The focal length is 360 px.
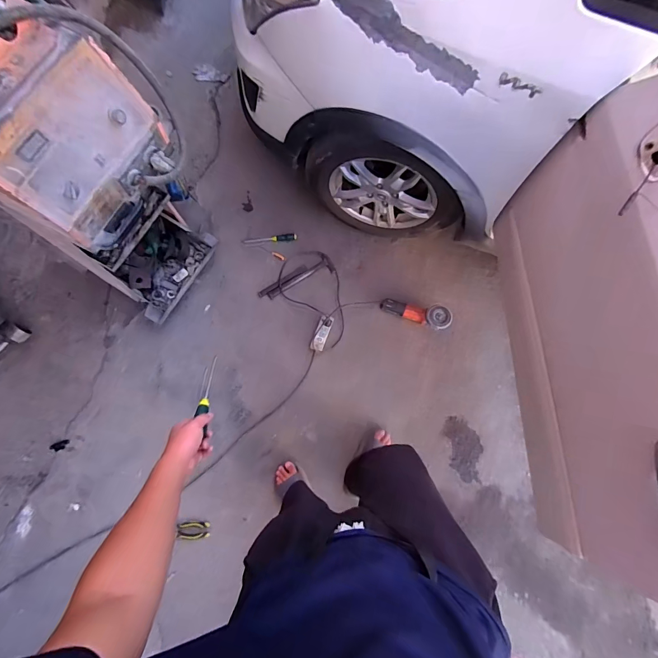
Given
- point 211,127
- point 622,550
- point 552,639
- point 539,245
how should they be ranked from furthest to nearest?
point 211,127 > point 552,639 > point 539,245 > point 622,550

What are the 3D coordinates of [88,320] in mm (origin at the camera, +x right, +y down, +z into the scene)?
(-968, -31, 1435)

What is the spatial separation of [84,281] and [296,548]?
4.673 ft

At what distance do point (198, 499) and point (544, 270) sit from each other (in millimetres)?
1358

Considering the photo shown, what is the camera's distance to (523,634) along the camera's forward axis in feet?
4.124

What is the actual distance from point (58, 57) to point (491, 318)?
1.573m

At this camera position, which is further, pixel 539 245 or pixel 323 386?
pixel 323 386

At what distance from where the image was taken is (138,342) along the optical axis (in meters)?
1.440

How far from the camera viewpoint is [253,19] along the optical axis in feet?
3.509

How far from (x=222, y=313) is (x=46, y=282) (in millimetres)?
736

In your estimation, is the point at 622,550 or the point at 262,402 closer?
the point at 622,550

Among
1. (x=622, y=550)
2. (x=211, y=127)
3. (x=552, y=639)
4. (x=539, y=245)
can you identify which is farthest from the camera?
(x=211, y=127)

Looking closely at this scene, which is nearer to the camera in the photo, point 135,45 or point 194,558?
point 194,558

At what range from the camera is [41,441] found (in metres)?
1.352

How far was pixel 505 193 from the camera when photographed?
3.545 feet

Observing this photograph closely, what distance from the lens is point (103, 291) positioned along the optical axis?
145.3cm

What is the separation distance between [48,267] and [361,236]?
4.375 ft

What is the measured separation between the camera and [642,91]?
733 mm

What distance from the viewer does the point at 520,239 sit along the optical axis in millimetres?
1073

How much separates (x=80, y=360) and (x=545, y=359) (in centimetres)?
162.3

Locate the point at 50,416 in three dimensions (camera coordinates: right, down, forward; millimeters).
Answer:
(-1077, 338, 1375)

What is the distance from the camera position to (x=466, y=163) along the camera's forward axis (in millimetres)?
1035

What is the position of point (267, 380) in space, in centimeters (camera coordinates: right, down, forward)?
(-25.0, 20.8, 145.3)
